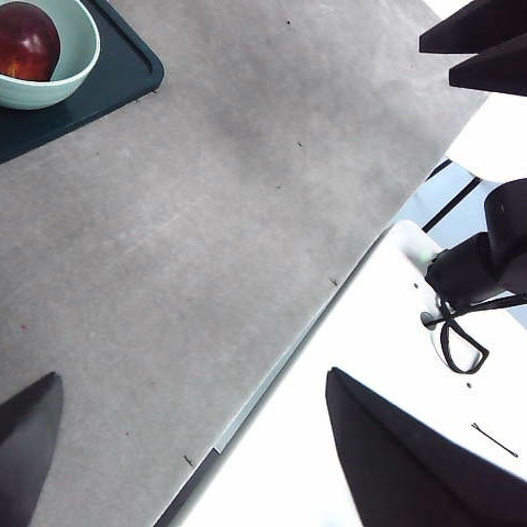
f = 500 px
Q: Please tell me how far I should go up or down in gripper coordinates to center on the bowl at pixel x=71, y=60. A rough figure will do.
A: up by 8cm
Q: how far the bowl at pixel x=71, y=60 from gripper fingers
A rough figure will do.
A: 36cm
